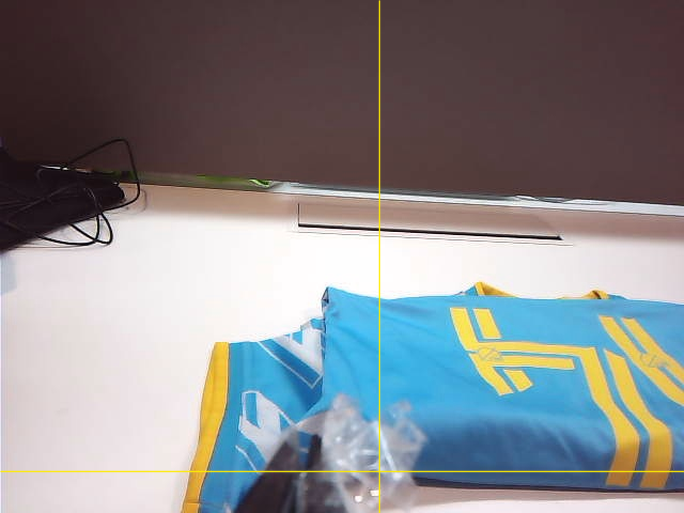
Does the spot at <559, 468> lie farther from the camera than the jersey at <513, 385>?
No.
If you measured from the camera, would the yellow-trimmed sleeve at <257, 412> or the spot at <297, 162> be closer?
yellow-trimmed sleeve at <257, 412>
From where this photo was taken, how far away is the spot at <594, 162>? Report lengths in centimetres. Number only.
76.0
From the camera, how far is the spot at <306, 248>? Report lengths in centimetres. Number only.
58.1
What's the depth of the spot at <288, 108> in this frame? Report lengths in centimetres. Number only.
68.1
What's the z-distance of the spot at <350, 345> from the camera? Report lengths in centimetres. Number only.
36.2
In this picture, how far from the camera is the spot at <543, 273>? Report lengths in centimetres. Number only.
58.0
